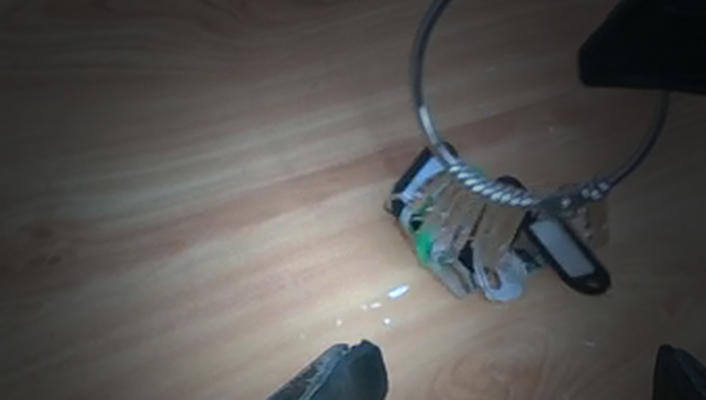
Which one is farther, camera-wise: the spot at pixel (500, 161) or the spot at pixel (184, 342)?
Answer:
Probably the spot at pixel (500, 161).
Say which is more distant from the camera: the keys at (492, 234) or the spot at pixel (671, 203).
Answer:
the spot at pixel (671, 203)
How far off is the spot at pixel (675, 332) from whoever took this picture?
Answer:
Approximately 35.7 centimetres.
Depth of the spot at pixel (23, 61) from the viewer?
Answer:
The camera is 37.2 centimetres from the spot at pixel (23, 61).
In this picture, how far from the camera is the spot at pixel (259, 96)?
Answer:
38.3 centimetres.
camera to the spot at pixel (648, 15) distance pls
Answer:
I'd say 25.6 centimetres.
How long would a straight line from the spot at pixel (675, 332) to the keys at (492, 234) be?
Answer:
roughly 9.6 centimetres
